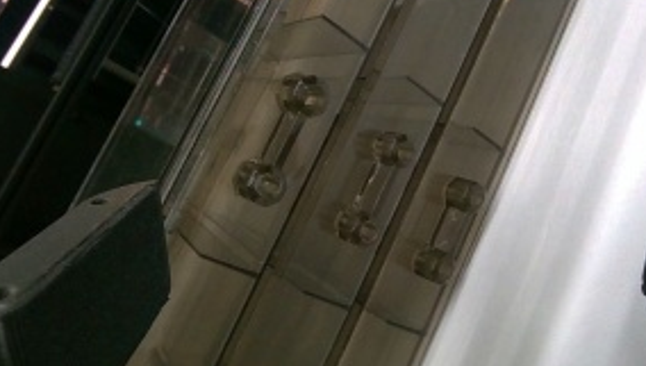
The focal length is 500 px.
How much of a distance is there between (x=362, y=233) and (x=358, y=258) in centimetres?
1.6

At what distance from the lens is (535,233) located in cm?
16.2

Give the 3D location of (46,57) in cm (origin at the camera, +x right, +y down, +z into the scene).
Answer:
(-77.6, -35.5, 144.0)

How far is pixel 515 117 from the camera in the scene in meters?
0.177

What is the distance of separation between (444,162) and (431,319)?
55 millimetres

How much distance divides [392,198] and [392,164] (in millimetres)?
11

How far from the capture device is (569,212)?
0.507 ft

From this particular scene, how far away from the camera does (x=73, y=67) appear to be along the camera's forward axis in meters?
1.155

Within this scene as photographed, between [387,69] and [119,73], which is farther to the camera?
[119,73]

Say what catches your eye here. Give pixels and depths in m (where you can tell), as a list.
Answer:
- clear bar handle (374, 187)
- box (255, 326): 0.141 m

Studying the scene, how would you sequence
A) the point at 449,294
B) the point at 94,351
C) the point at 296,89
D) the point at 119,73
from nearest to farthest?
the point at 94,351 < the point at 296,89 < the point at 449,294 < the point at 119,73

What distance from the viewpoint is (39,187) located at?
1152 mm

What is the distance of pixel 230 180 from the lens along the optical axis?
131 mm

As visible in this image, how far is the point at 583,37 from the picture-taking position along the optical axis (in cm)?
17.7

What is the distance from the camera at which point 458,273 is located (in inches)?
6.95

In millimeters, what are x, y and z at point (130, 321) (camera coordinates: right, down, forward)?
(-29, 21, 78)

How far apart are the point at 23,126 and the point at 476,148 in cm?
135.9

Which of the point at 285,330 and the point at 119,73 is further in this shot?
the point at 119,73
